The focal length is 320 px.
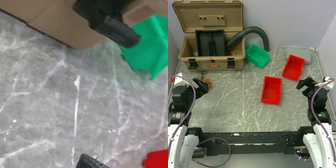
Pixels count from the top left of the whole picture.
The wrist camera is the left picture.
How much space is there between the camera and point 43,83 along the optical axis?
45.3cm

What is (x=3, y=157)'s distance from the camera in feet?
1.208

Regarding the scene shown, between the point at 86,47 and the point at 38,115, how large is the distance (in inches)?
5.40

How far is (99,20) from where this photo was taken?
0.342 metres

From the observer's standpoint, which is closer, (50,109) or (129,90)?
(50,109)

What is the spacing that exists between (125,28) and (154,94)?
1.010 ft

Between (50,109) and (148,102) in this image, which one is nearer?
(50,109)

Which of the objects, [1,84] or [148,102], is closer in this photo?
[1,84]

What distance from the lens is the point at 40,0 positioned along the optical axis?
0.412 m

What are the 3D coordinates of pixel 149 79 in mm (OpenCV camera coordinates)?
(105, -6, 594)

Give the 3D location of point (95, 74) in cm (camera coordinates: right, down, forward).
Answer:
(1.5, -1.5, 53.7)

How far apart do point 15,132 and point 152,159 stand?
0.790 ft

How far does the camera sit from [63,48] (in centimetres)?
50.4

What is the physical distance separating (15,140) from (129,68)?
0.285 m

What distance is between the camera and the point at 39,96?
17.29 inches

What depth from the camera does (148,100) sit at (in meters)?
0.613

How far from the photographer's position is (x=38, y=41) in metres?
0.472

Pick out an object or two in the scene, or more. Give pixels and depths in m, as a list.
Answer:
- table (15, 134): 0.392 m
